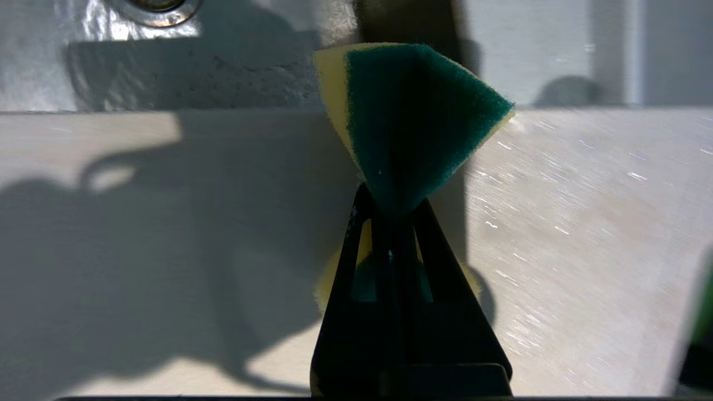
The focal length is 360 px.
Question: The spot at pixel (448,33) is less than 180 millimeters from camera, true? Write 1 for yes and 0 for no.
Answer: 0

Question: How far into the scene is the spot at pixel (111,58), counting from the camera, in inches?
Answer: Estimated at 17.4 inches.

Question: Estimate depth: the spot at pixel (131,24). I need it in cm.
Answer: 44.3 centimeters from the camera.

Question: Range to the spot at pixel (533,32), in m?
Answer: That's 0.383 meters.

